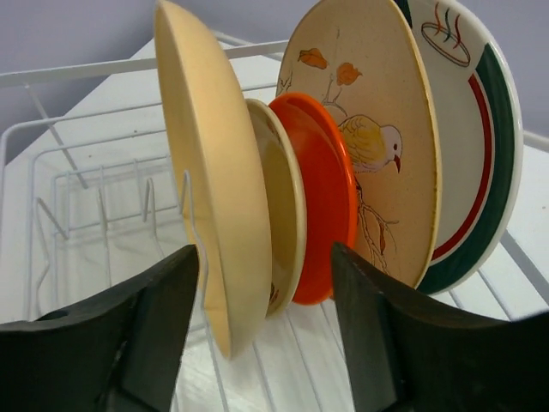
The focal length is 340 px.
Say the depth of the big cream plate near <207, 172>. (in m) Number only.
0.115
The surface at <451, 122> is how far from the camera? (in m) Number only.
0.185
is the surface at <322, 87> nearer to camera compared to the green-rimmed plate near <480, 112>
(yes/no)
no
